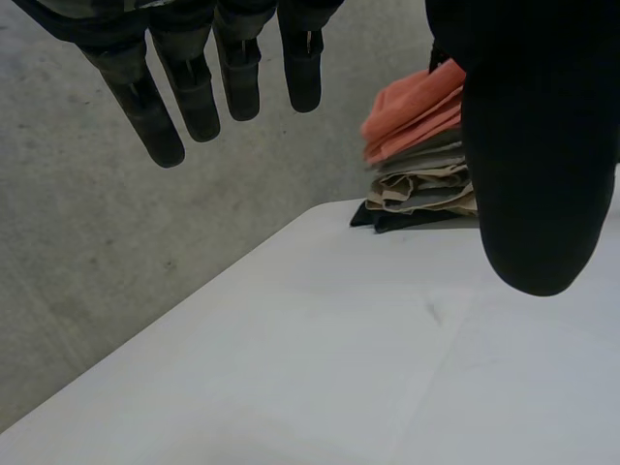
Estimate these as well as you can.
Measured in 3D, the distance from pixel (x=92, y=190) to pixel (x=351, y=87) is 84.0 centimetres.
Measured in 3D, the distance from pixel (x=283, y=322) to pixel (x=503, y=343) is 27.7 centimetres.
Measured in 3D, the distance from pixel (x=263, y=185) to pixel (x=138, y=184) is 30.1 centimetres.
